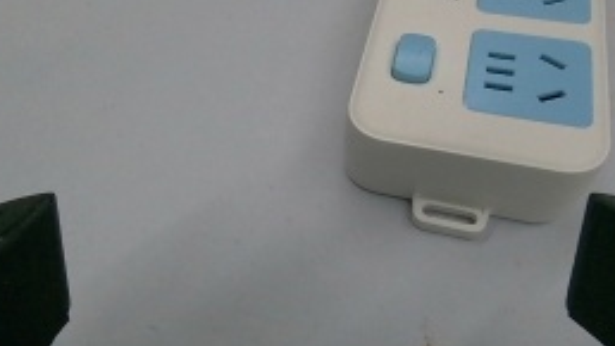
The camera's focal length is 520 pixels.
### If you spun the picture half a turn, which of the blue rocker switch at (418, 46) or the power strip would sit lower in the frame?
the blue rocker switch

### If I pad the canvas so the blue rocker switch ends up centred, which side needs the extra padding, left or right?
right

